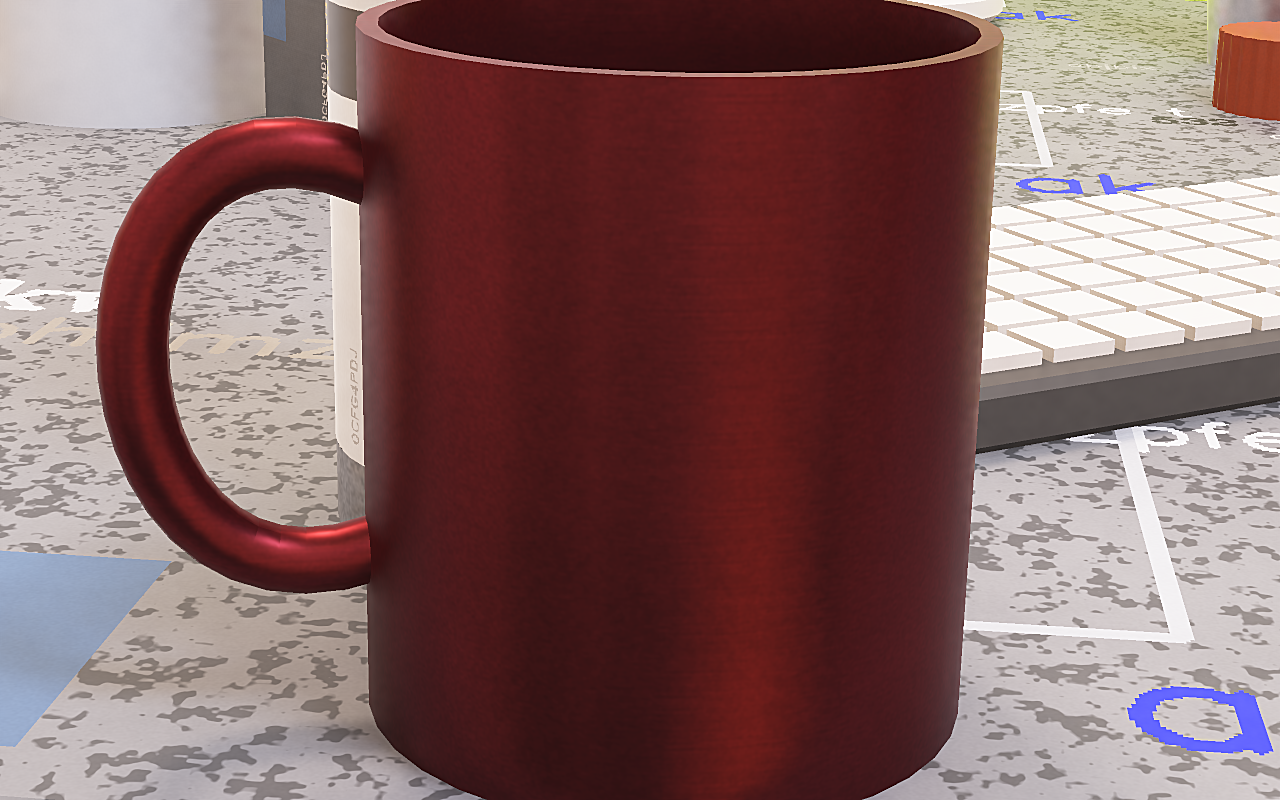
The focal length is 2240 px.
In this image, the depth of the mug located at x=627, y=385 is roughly two hundred eighty-one millimetres.
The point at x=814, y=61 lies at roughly three hundred forty-nine millimetres from the camera.
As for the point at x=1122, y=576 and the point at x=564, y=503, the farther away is the point at x=1122, y=576.
